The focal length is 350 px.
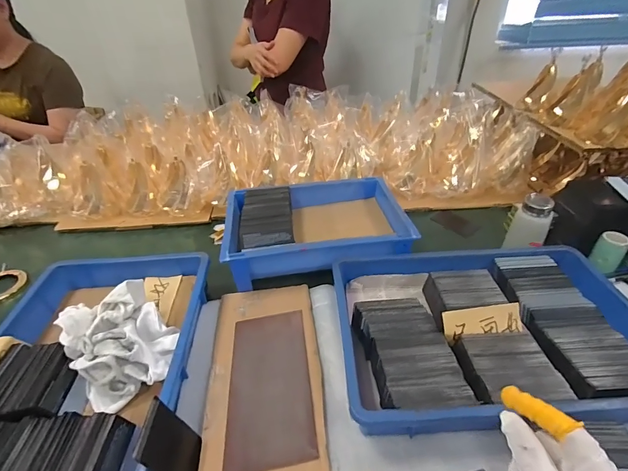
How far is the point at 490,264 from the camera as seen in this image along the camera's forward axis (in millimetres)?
521

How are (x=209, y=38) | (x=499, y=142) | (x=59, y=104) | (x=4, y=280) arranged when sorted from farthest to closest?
(x=209, y=38) → (x=59, y=104) → (x=499, y=142) → (x=4, y=280)

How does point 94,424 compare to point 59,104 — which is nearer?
point 94,424

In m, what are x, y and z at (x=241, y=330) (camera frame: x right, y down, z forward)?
(-0.101, 0.132, 0.483)

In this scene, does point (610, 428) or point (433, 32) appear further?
point (433, 32)

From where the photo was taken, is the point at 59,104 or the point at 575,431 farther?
the point at 59,104

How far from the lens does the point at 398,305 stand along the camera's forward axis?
0.452 meters

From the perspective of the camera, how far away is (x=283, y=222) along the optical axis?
0.580m

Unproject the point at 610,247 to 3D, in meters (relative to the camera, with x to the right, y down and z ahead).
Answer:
(0.468, 0.020, 0.547)

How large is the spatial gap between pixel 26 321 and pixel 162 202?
1.054 feet

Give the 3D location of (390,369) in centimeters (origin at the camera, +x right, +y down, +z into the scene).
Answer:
(8.4, 14.7, 38.1)

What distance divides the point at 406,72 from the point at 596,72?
696 millimetres

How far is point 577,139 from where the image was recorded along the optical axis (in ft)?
2.104

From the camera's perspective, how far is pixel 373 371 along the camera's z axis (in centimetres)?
43.6

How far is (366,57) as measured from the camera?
1348 millimetres

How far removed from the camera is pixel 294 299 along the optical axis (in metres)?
0.527

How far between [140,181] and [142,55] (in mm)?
945

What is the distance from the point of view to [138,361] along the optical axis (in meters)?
0.401

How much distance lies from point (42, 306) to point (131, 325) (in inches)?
6.76

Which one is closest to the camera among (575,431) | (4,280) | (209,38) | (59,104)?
(575,431)

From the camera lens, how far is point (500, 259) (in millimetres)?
524

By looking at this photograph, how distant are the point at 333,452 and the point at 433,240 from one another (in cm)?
42.7

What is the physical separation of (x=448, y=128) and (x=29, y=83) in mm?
1300
